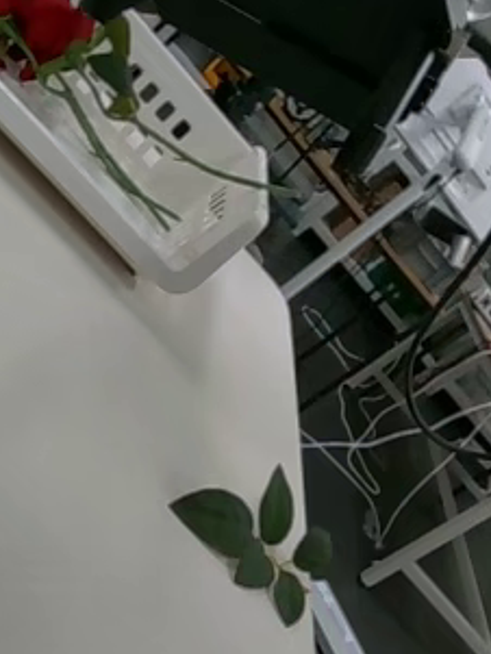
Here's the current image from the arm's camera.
1. Work out how much farther point (481,198) lies from the camera than point (242,615) does.
223.7 centimeters
2. Out of point (372,48) and point (359,214), which is closer in?
point (372,48)
3. What depth does the camera see point (418,461) at?
417.0 centimeters
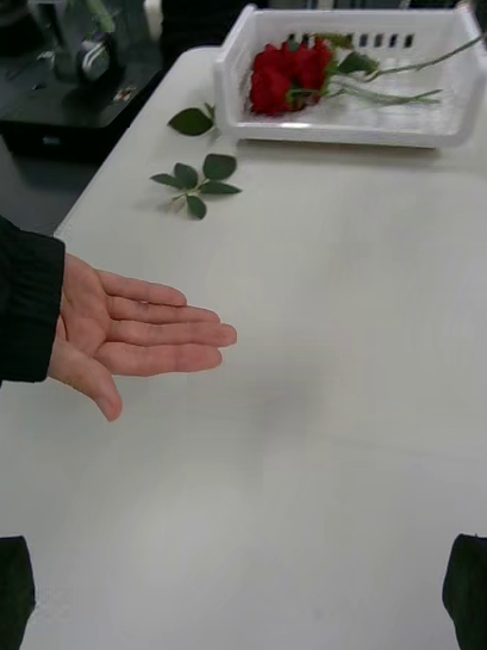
4. Out of point (247,124) and point (339,375), which is closer in?
point (339,375)
5. What depth does the camera see point (222,23) at?
138.0 centimeters
